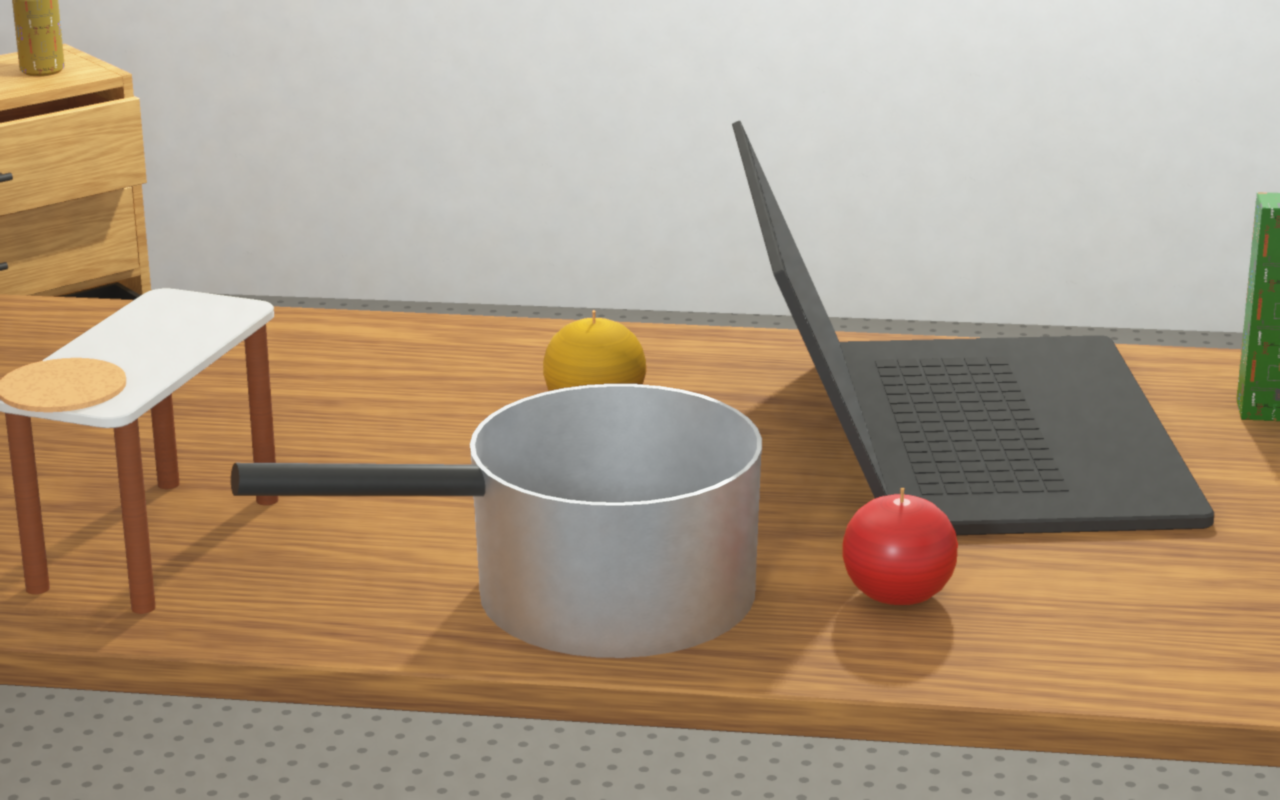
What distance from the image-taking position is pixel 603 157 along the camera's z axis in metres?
4.517

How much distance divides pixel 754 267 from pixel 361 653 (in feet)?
9.700

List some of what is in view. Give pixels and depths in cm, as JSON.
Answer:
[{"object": "coaster", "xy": [62, 384], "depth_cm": 169.0}]

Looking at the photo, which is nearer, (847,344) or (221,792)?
(847,344)

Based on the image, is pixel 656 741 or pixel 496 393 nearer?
pixel 496 393

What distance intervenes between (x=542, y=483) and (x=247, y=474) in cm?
27.4

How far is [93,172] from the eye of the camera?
3433mm

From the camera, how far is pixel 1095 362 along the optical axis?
209.4 cm

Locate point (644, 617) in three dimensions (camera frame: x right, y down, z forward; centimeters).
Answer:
(0.3, 14.5, 164.9)

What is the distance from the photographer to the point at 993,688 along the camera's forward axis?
63.77 inches

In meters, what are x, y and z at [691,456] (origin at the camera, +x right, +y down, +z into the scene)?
(0.037, 0.041, 1.794)

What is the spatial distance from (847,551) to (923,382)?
1.235 ft

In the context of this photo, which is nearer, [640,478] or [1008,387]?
[640,478]

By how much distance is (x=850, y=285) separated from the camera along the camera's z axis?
4560mm

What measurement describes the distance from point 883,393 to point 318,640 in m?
0.572

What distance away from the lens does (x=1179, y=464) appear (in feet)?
6.256

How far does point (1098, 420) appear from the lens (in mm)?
1984

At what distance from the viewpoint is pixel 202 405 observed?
6.732 ft
